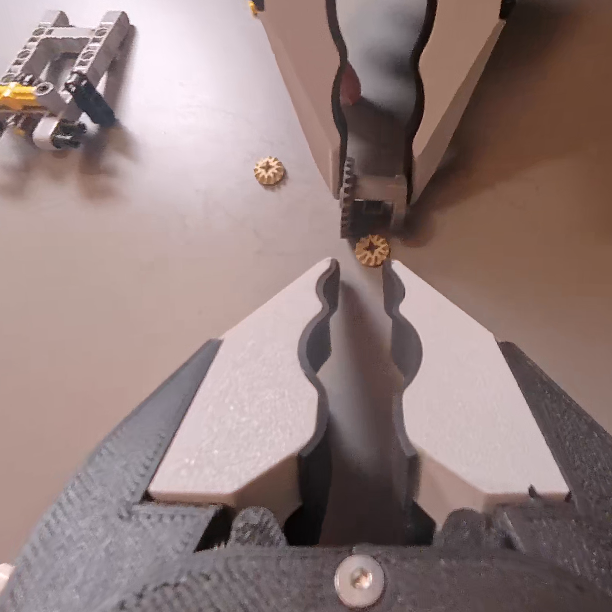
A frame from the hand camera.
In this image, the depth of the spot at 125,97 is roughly 20.7 cm.
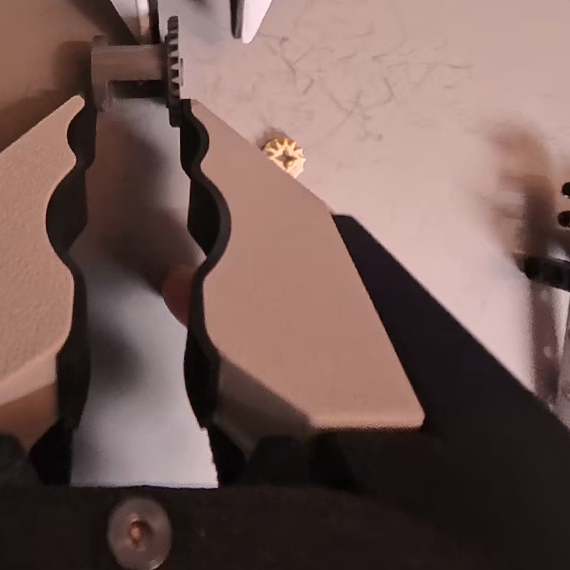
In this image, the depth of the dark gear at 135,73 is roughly 12.9 cm.
